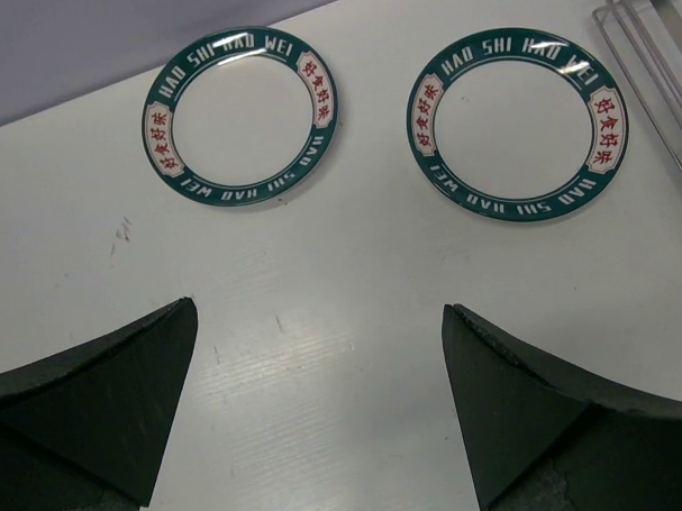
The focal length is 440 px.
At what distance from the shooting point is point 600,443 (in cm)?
6.1

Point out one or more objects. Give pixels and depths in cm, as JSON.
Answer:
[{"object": "table", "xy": [67, 276], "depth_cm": 43.3}]

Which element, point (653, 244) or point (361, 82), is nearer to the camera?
point (653, 244)

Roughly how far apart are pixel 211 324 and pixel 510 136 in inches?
13.16

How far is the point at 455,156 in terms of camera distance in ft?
1.383

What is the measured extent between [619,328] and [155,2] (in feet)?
1.704

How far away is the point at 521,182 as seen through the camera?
410 millimetres

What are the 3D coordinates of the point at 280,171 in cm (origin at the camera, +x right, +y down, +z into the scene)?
(-6.0, -8.3, 43.1)

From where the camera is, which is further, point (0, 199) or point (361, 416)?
point (0, 199)

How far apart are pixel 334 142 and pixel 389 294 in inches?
6.36

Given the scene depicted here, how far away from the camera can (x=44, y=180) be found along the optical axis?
0.460 m

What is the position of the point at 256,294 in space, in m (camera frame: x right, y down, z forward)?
(-0.079, 0.037, 0.410)

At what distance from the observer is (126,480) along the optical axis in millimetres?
100

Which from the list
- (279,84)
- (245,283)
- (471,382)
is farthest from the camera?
(279,84)

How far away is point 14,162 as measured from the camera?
0.469 meters

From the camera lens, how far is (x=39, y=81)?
17.96 inches

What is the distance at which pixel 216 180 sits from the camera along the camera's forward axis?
435 millimetres

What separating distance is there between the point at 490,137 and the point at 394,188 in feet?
0.342
